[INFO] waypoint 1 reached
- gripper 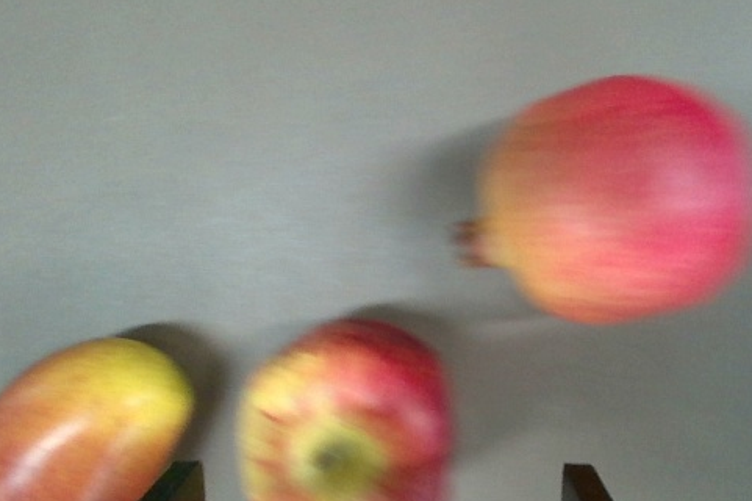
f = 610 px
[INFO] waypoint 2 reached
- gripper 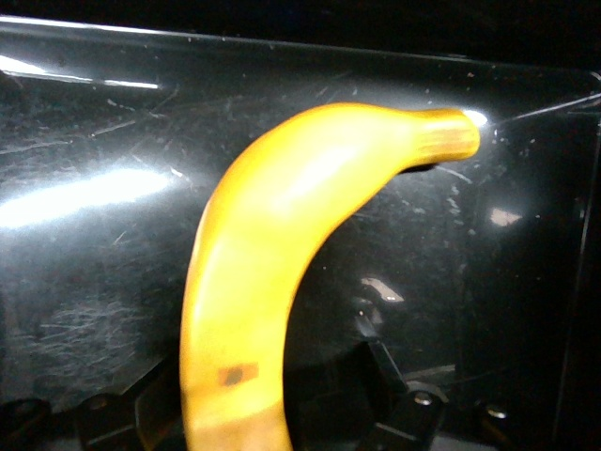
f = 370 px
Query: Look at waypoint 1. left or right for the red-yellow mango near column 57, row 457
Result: left
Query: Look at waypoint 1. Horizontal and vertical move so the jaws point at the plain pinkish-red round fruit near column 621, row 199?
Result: 6.1 cm to the right; 8.0 cm up
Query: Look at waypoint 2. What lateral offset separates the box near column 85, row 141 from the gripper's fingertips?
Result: 7.1 cm to the left
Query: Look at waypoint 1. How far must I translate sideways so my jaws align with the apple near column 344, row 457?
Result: 1.1 cm to the left
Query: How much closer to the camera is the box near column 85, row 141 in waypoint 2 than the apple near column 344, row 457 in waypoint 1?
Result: 3.7 cm
